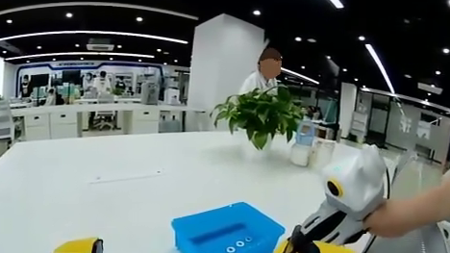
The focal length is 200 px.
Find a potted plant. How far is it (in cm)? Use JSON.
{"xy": [266, 113], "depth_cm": 73.6}
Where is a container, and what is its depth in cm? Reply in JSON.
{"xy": [204, 234], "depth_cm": 35.9}
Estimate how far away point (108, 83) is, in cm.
493.9
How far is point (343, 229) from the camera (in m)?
0.189
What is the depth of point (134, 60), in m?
5.235
